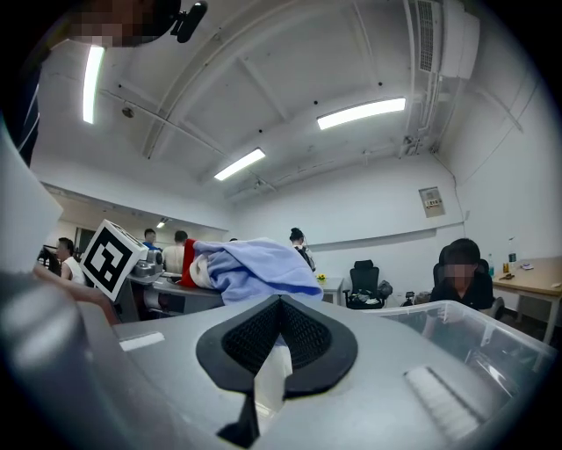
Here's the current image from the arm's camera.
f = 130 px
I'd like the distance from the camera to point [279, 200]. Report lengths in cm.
Around 326.7 centimetres.
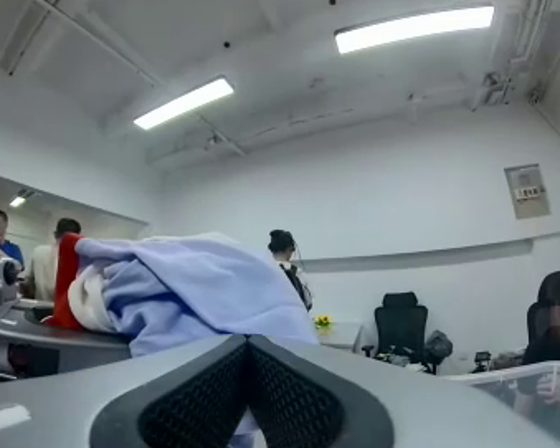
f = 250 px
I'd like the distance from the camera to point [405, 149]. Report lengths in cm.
Around 258.4 centimetres.
